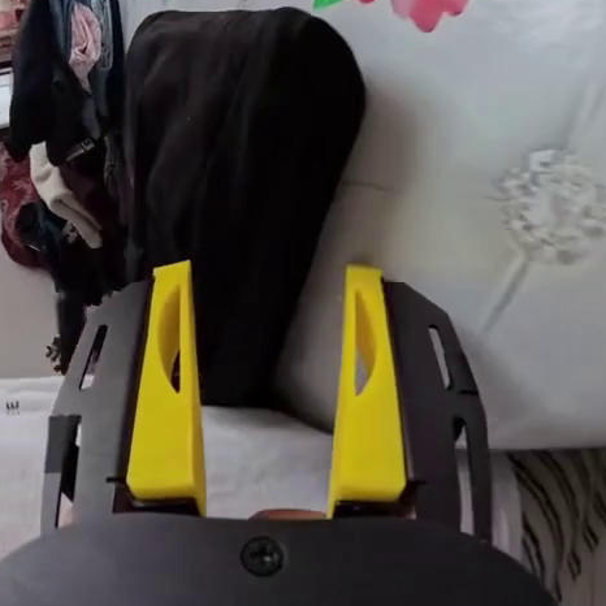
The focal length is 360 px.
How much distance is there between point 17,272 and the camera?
1.689 m

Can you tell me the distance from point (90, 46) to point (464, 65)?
0.783 m

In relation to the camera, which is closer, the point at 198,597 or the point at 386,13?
the point at 198,597

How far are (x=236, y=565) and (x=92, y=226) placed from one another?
118.7cm

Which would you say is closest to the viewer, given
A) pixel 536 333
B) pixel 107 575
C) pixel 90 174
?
pixel 107 575

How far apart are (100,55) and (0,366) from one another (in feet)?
5.873

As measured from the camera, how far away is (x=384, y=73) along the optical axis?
13.7cm

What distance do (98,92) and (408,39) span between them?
2.522 feet

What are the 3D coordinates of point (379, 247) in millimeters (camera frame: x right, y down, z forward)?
(35, -24, 163)

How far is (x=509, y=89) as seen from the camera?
9.6cm

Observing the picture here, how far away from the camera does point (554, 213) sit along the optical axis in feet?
0.313

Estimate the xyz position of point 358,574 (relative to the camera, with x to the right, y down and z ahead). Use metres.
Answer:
(0.009, 0.039, 0.046)

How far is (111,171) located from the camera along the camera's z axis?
886mm

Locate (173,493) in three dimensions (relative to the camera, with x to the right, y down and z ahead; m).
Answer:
(-0.023, 0.036, 0.061)

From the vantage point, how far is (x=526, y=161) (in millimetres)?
100

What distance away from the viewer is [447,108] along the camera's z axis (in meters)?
0.119

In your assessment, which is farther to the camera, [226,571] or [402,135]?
[402,135]

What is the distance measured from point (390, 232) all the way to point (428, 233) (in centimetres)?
2.0

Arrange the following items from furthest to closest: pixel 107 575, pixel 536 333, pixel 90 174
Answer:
pixel 90 174
pixel 536 333
pixel 107 575

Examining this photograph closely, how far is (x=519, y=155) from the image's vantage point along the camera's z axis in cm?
10.1

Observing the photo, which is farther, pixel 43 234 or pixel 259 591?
pixel 43 234

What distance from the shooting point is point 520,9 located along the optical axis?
0.262 ft

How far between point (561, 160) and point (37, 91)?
2.673ft
